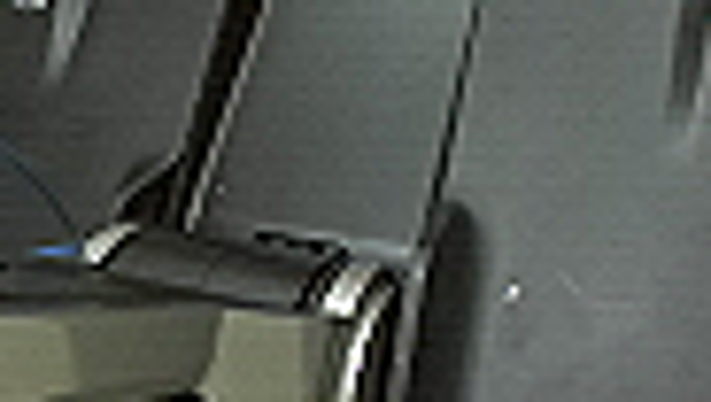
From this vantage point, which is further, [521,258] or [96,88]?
[96,88]

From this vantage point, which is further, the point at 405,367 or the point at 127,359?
the point at 405,367

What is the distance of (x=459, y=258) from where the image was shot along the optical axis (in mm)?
420

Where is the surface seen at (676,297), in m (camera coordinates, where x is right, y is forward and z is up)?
(0.183, 0.387, -0.055)

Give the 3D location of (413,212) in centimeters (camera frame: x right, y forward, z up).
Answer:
(3.9, 46.1, -0.8)

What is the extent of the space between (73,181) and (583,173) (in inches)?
14.18

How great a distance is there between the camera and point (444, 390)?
40.4cm

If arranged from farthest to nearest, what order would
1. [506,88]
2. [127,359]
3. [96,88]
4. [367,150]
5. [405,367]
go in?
1. [96,88]
2. [367,150]
3. [506,88]
4. [405,367]
5. [127,359]

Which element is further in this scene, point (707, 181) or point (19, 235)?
point (19, 235)

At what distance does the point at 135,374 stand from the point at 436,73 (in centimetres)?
32.7

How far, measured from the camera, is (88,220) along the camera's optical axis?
0.511 m

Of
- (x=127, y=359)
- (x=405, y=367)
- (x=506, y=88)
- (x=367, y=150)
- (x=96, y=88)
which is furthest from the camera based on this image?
(x=96, y=88)

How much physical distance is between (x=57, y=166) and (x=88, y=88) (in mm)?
63

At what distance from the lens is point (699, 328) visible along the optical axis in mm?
380

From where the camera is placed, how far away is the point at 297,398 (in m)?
0.316

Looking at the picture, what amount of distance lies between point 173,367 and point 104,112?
1.101ft

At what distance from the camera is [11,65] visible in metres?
0.573

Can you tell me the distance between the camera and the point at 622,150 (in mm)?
413

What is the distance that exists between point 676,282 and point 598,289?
0.143 ft

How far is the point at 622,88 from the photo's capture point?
16.57 inches

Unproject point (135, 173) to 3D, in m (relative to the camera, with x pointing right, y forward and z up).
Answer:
(-0.155, 0.509, 0.019)

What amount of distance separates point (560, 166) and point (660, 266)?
0.083 meters

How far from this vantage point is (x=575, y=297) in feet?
1.313
